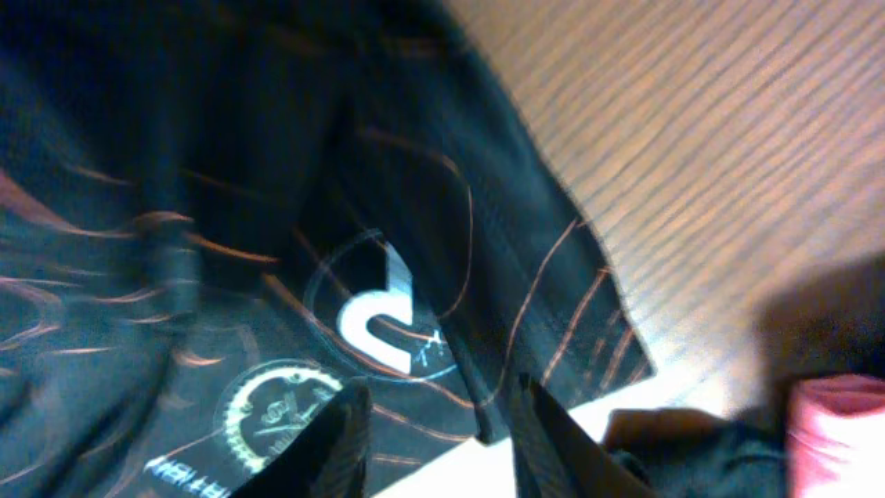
> If the gripper stays put, does the coral-red garment at (837, 403) need to shift left to align with it?
yes
> The coral-red garment at (837, 403) doesn't move. Which way, right or left, does the black fabric at (271, 166) need to travel in the image to reach it?
right
> What vertical direction in the picture is the coral-red garment at (837, 403) from the black fabric at (271, 166), up or down?
down
